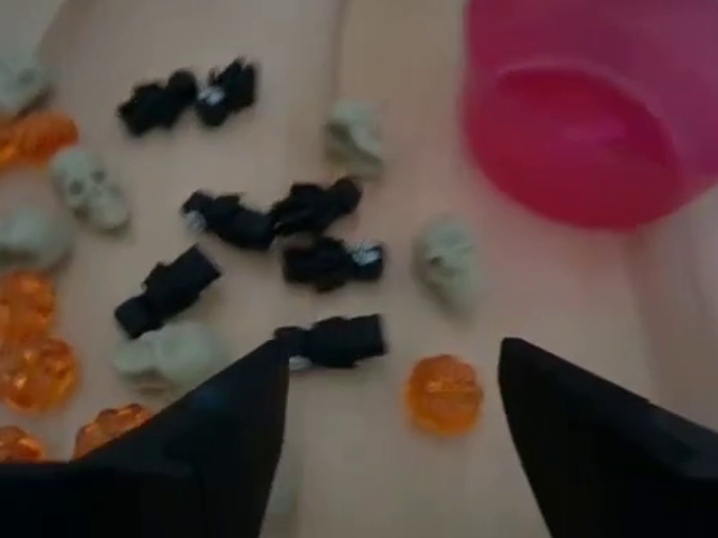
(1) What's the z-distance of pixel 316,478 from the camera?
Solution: Roughly 14.3 cm from the viewpoint.
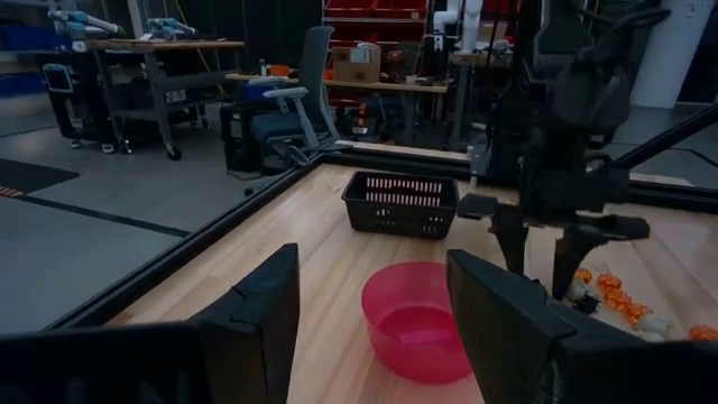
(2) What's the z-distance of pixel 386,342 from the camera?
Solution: Roughly 28.0 cm from the viewpoint.
